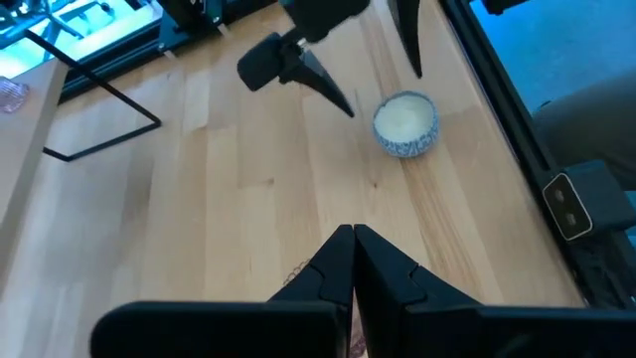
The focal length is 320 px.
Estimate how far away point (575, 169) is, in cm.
21.6
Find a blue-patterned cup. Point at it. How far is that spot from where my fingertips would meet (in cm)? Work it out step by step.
Where the fingertips would meet: at (350, 238), depth ≈ 11.0 cm
Blue-patterned cup: at (409, 148), depth ≈ 29.9 cm
Ahead = object depth - fingertip depth = 29.9 - 11.0 = 18.9 cm
Right of the fingertips ≈ 7.3 cm
Down from the fingertips ≈ -5.0 cm
Total distance = sqrt(ahead^2 + right^2 + down^2) = sqrt(18.9^2 + 7.3^2 + (-5.0)^2) = 20.9 cm
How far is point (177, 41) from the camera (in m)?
0.516
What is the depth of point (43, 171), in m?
0.554
